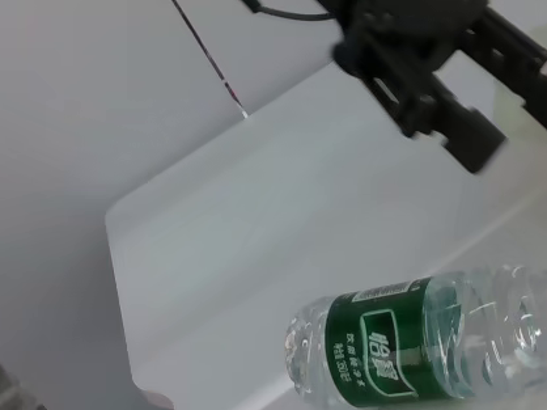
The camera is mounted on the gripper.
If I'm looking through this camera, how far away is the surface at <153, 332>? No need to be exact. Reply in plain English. The camera sees the surface at <153, 332> at a depth of 62 centimeters.
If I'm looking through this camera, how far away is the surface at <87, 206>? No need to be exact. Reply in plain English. The camera sees the surface at <87, 206> at a depth of 95 centimeters.
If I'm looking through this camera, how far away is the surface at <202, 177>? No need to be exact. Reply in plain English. The camera sees the surface at <202, 177> at a depth of 86 centimeters.
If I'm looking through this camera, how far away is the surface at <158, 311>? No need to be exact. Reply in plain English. The camera sees the surface at <158, 311> at a depth of 65 centimeters.
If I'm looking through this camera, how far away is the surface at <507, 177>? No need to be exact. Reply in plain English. The camera sees the surface at <507, 177> at a depth of 54 centimeters.
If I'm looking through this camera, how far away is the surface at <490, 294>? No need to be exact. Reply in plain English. The camera sees the surface at <490, 294> at a depth of 36 centimeters.
